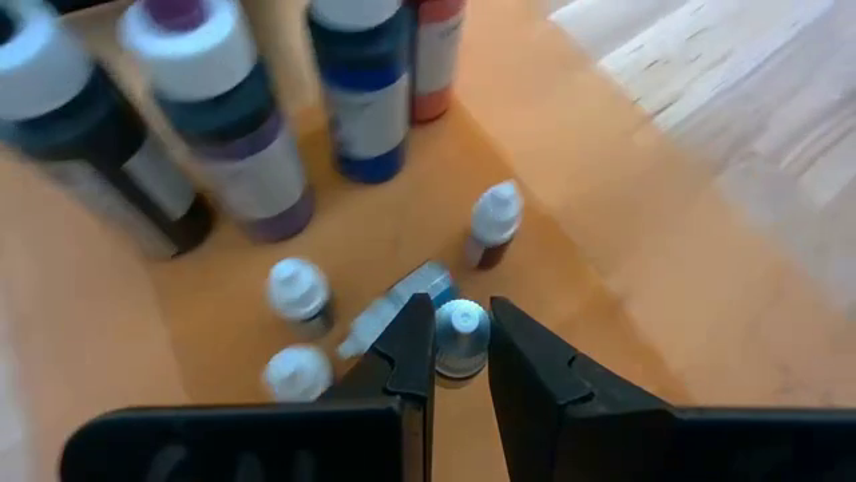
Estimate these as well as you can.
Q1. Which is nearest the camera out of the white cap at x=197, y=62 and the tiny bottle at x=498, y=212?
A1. white cap

